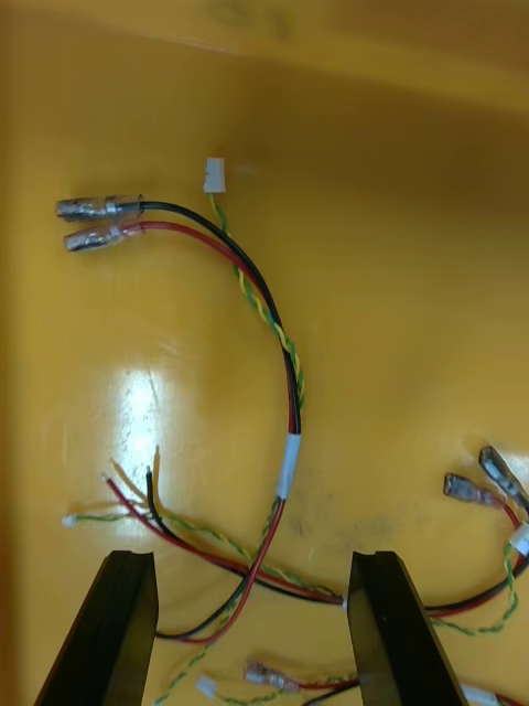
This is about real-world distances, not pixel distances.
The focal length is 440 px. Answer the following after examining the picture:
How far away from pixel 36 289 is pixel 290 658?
0.172 meters

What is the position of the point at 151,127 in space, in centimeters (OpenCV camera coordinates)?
(-2.7, -5.8, 11.1)

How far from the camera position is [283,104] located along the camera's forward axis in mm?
109

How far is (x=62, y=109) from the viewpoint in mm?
110

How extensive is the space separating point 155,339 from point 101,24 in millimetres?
80

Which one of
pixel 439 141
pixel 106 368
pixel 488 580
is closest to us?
pixel 439 141

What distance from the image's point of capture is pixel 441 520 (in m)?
0.152

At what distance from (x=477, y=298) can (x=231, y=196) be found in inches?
2.97

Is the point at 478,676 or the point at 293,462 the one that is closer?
the point at 293,462

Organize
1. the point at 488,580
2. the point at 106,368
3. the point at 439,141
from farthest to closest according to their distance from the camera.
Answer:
the point at 488,580 → the point at 106,368 → the point at 439,141

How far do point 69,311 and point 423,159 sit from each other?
0.351ft

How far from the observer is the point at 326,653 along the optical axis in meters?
0.176

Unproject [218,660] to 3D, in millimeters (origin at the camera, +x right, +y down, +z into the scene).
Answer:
(-15, 128, 178)

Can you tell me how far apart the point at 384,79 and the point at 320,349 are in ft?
0.235

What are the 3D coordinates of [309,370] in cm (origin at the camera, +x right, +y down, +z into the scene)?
(1.6, 0.5, 13.3)

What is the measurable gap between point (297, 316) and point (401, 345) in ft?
0.108

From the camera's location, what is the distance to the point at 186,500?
151 millimetres

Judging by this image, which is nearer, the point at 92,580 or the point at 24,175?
the point at 24,175

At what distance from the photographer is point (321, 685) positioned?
18.0 centimetres

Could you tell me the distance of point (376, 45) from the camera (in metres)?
0.102

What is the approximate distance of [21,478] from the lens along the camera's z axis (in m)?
0.149

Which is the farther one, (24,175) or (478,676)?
(478,676)

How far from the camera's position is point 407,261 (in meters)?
0.122
